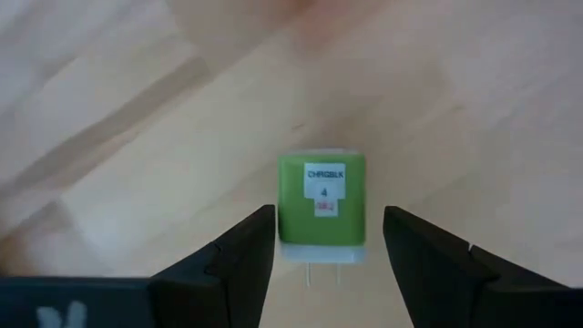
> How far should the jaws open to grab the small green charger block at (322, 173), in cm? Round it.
I'd put it at 3 cm.
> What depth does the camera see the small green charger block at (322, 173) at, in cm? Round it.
10 cm.
